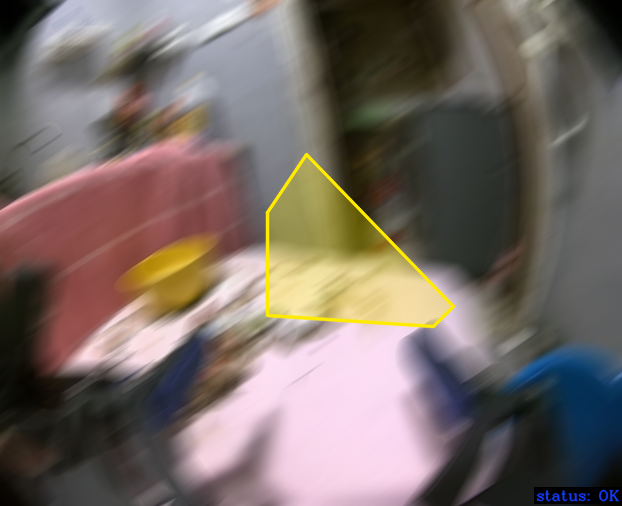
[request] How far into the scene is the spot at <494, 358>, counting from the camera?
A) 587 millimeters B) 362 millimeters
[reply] A
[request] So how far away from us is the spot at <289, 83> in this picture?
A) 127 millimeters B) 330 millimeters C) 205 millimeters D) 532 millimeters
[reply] D
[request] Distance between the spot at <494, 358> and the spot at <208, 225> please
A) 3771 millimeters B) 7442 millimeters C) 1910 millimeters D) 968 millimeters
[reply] D
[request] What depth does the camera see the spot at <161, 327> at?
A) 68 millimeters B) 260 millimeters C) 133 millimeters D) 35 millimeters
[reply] B
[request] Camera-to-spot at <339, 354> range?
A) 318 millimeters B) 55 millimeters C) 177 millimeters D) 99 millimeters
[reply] C
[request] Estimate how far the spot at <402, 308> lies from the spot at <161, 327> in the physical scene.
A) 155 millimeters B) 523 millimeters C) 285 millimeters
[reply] C
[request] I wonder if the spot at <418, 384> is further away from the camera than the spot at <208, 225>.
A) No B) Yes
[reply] A
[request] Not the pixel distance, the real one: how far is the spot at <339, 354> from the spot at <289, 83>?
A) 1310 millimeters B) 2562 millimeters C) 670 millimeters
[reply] C
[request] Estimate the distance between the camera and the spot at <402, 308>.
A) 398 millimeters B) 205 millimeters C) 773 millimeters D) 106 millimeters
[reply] B
